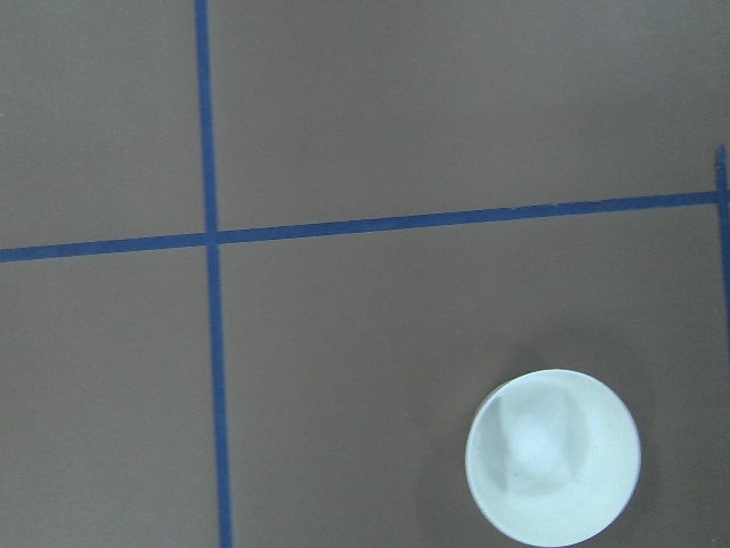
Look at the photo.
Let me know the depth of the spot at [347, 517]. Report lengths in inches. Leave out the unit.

15.7

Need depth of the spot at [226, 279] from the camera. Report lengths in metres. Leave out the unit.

0.402

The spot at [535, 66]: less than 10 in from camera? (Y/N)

N.

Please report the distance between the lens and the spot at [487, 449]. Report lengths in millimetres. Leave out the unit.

395

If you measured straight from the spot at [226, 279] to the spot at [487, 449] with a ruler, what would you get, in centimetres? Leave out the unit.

23.4

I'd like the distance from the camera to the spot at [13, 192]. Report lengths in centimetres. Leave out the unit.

39.8

